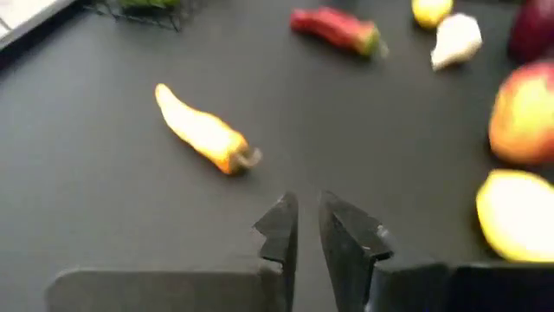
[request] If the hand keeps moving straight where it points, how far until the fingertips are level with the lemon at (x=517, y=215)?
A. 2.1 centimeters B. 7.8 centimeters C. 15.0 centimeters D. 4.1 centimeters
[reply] B
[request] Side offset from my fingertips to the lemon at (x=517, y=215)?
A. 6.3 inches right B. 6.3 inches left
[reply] A
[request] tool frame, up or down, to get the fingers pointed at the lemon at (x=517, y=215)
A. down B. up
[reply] A
